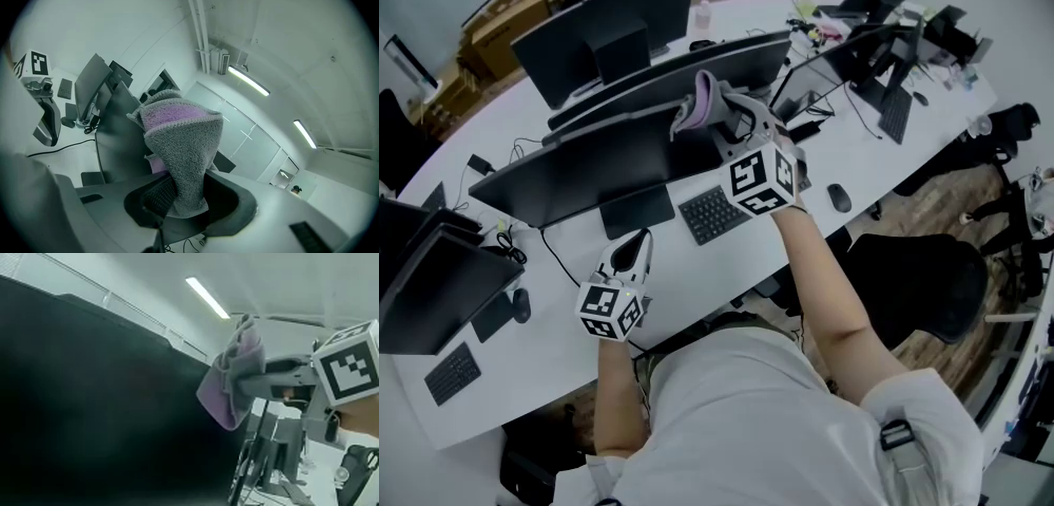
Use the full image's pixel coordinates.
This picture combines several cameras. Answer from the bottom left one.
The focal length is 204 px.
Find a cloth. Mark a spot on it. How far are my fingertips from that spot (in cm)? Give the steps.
Where the fingertips would meet: at (233, 502), depth: about 11.0 cm
Cloth: at (228, 383), depth: about 29.5 cm
Forward = object depth - fingertip depth = 29.5 - 11.0 = 18.5 cm
Right of the fingertips: about 0.6 cm
Down from the fingertips: about -8.9 cm
Straight-line distance = sqrt(forward^2 + right^2 + down^2) = sqrt(18.5^2 + 0.6^2 + (-8.9)^2) = 20.5 cm
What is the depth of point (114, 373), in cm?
19.6
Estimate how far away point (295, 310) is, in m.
3.953
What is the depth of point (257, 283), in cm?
342.4
